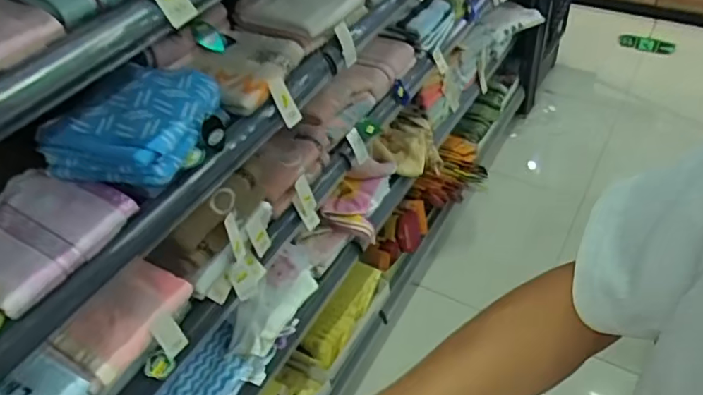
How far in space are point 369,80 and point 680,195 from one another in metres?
1.011

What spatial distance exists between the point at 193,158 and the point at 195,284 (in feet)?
0.750

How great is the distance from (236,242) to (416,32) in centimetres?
80.8

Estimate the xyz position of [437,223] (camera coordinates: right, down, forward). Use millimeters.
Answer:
(293, 86, 1831)

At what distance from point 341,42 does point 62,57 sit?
55.2 centimetres

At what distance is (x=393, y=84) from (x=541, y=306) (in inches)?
40.43

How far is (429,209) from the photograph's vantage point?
1.776m

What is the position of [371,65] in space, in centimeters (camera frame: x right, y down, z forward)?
(5.3, -32.3, 135.8)

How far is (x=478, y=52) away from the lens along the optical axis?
197.4 cm

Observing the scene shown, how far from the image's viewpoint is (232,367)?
1150 millimetres

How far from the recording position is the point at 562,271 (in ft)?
1.380

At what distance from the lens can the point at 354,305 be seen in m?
1.558

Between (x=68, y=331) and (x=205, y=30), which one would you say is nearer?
(x=68, y=331)

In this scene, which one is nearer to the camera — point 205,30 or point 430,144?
point 205,30

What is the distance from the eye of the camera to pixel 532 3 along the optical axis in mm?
2115

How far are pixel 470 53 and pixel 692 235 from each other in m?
1.680

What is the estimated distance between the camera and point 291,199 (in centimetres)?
109.5

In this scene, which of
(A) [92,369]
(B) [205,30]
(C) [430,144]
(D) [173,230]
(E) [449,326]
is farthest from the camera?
(E) [449,326]

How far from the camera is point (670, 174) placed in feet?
1.173

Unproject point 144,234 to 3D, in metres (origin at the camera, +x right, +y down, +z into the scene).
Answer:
(-0.281, 0.051, 0.788)

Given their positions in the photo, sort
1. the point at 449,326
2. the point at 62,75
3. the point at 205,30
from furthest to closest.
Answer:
the point at 449,326 → the point at 205,30 → the point at 62,75

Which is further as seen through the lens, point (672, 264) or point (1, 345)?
point (1, 345)

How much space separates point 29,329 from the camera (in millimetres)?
663
